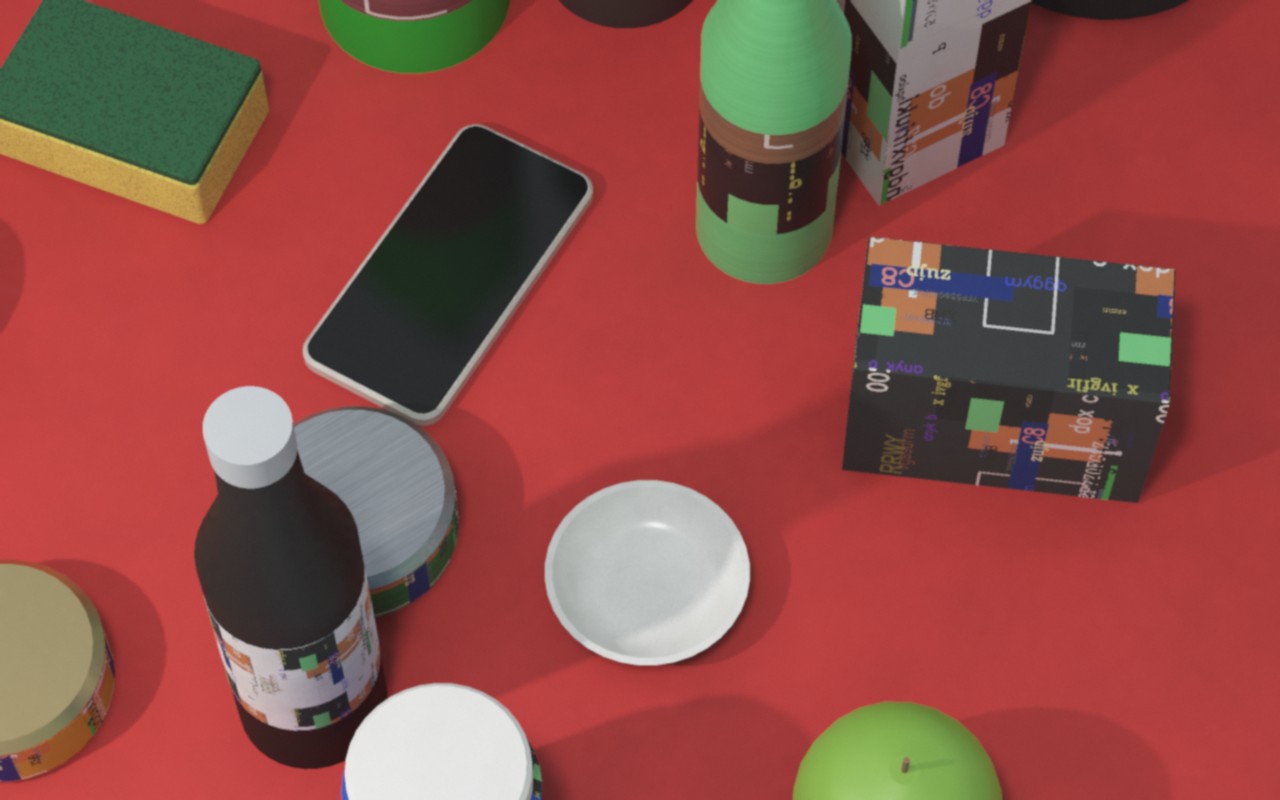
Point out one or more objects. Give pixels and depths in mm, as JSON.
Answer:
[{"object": "bowl", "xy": [647, 572], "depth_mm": 1238}, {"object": "box", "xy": [1009, 369], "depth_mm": 1188}]

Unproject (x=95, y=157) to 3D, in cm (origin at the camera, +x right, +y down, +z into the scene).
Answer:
(-23.6, -10.5, 130.7)

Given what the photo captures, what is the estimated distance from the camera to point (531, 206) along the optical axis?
4.327 feet

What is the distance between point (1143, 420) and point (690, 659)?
205mm

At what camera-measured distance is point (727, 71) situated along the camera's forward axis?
1.188m

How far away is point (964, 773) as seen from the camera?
3.695 ft

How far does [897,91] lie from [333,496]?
317mm

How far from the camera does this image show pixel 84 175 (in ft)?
4.349

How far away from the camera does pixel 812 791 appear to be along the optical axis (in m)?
1.133

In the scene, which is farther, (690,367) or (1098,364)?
(690,367)

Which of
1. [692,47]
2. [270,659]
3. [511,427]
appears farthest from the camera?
[692,47]

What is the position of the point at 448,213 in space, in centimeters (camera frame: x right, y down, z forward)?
(-8.4, -8.1, 131.7)

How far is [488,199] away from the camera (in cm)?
132.1

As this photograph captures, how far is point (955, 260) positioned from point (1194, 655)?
0.615ft

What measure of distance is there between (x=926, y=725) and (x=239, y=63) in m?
0.432

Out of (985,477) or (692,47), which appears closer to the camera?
(985,477)

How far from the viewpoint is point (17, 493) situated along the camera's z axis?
4.133ft

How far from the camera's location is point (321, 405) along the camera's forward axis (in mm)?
1280
